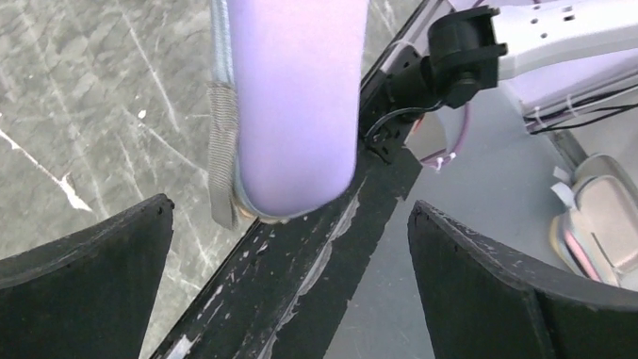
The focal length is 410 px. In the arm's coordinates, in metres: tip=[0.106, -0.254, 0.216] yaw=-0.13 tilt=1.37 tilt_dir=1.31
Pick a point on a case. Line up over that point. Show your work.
Case: pixel (295, 70)
Spot straight below the gripper: (142, 275)
Offset right in the picture ≈ 0.001 m
Offset up in the picture ≈ 0.062 m
Picture right, in the arm's axes = (cos(yaw), sin(yaw)) = (cos(-0.13), sin(-0.13)) = (0.992, -0.130)
Picture up, in the arm's axes = (-sin(yaw), cos(yaw)) = (0.130, 0.992)
Move = offset right × picture right + offset up × picture up = 0.001 × (0.992, -0.130) + 0.062 × (0.130, 0.992) = (0.009, 0.061) m
New position = tip + move = (0.106, -0.254) + (0.009, 0.061) = (0.115, -0.193) m
Length of the move = √(0.009² + 0.061²) = 0.062 m
Lined up to begin with (within 0.02 m)? 0.062 ≥ 0.02, so no
